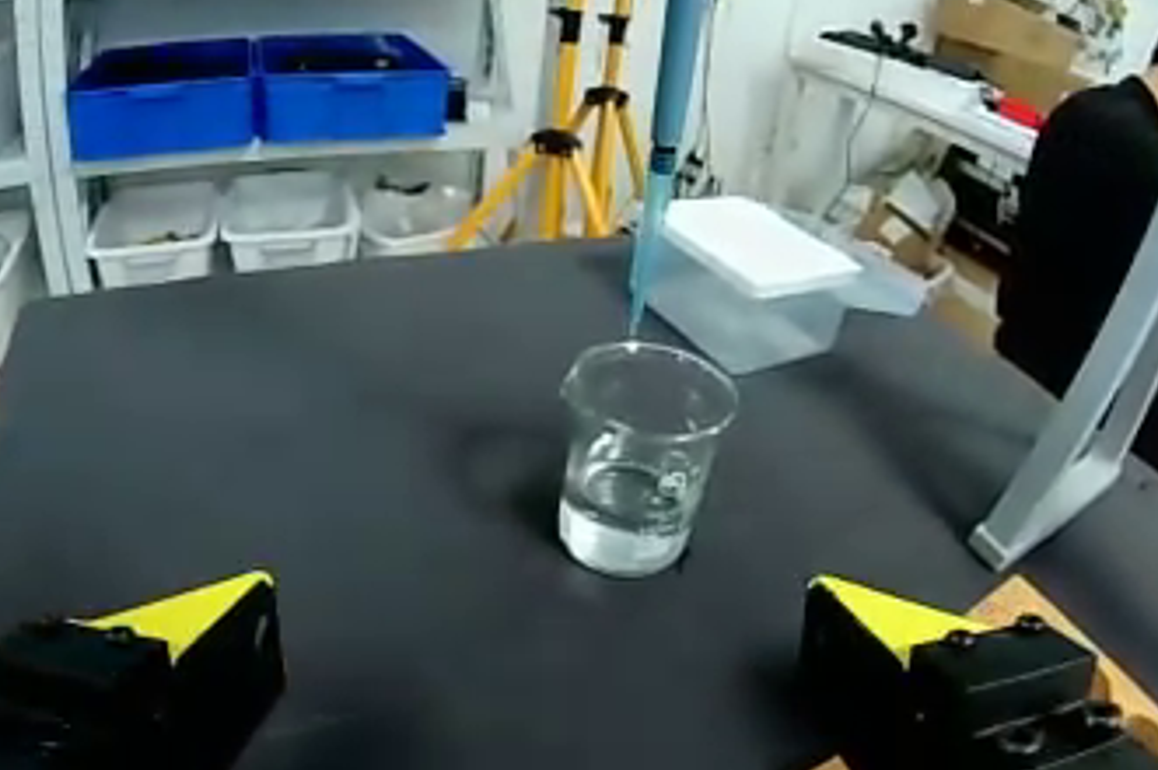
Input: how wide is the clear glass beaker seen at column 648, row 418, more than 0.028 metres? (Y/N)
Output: Y
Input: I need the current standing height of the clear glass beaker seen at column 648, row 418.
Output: approx. 0.078 metres
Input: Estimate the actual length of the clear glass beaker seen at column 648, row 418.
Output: approx. 0.097 metres
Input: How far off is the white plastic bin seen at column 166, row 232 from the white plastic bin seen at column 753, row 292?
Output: approx. 1.678 metres
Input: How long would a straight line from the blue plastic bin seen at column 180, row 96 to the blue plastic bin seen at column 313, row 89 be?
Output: approx. 0.284 metres
